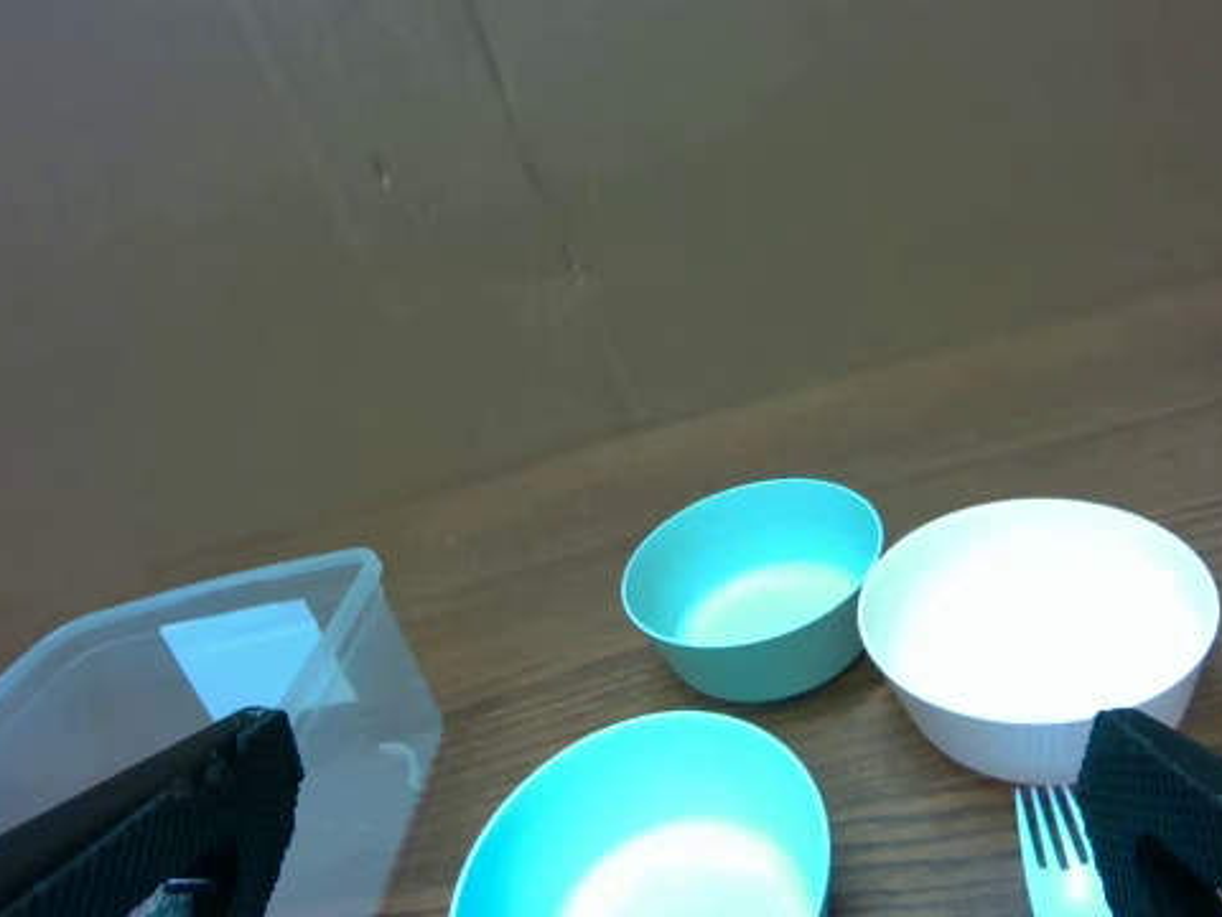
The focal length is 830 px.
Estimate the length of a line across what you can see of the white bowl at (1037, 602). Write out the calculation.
Actual span ≈ 11.4 cm
Edges: (903, 705), (1189, 548)
Apparent span = √((1189 − 903)² + (705 − 548)²) = 326 px
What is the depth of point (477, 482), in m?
0.652
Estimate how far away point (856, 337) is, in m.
0.604
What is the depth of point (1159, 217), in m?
0.561
